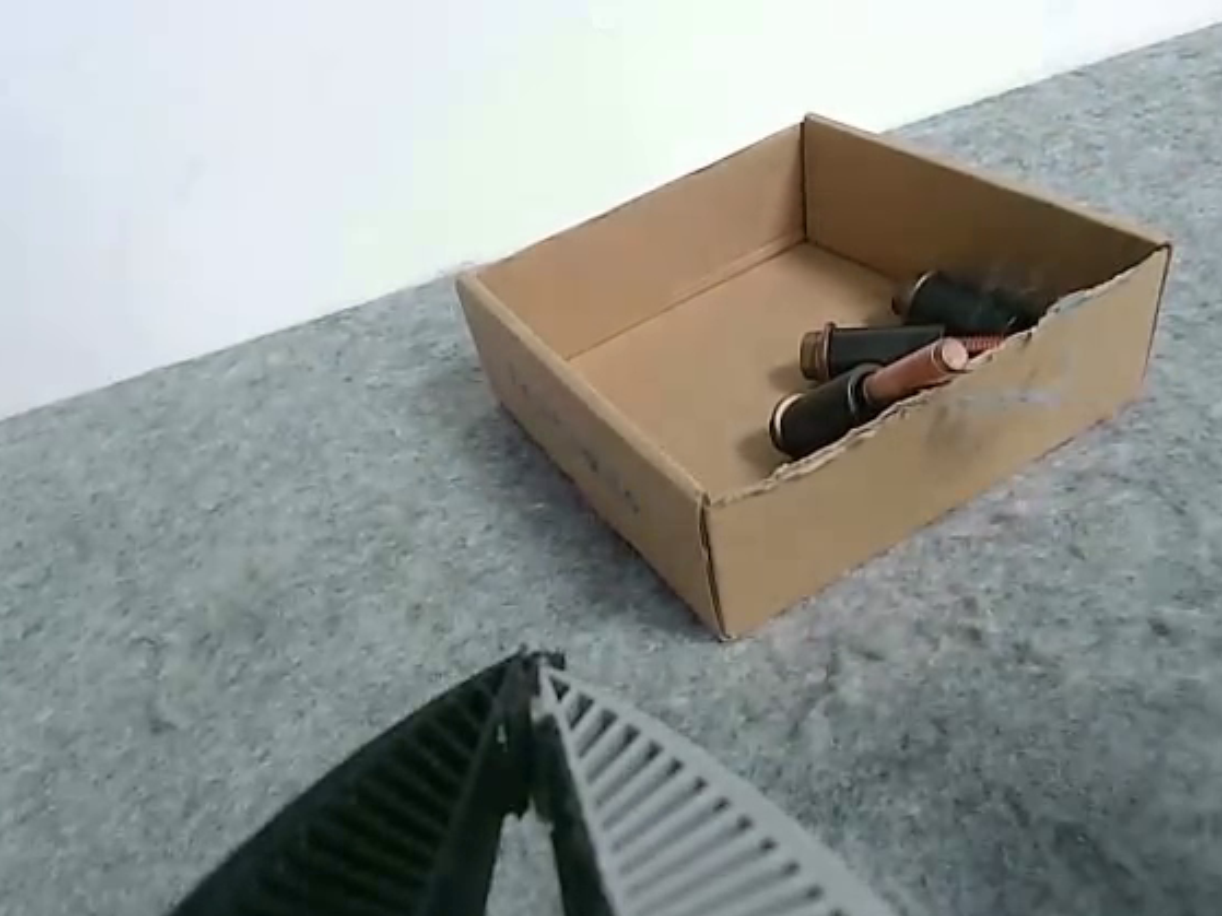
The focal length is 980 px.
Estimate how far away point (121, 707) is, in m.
0.289
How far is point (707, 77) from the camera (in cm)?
42.8
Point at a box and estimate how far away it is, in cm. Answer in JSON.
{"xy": [917, 468], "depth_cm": 25.1}
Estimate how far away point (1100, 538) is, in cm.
25.4
